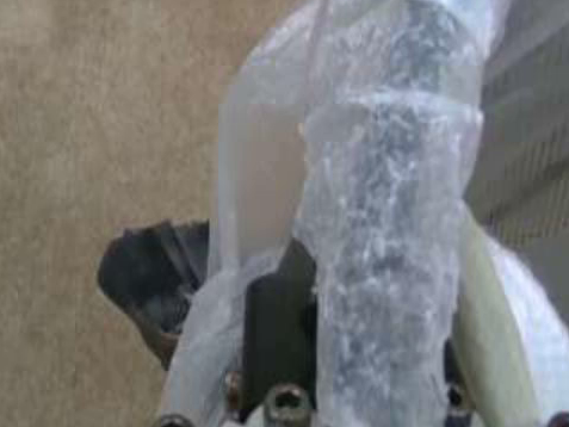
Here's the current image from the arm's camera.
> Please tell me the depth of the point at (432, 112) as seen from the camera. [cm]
The depth is 11.1 cm.
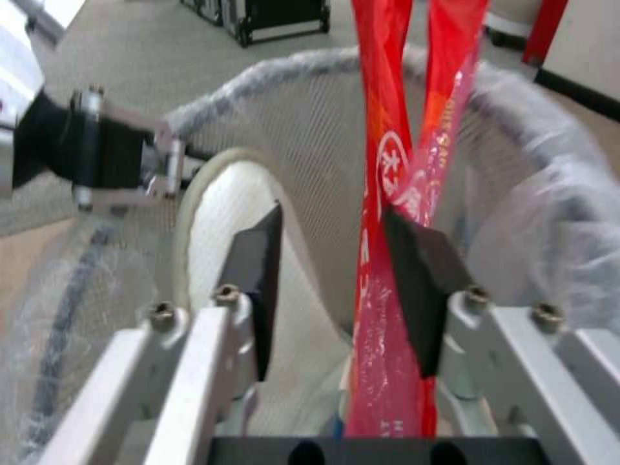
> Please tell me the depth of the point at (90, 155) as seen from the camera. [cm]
The depth is 13.3 cm.
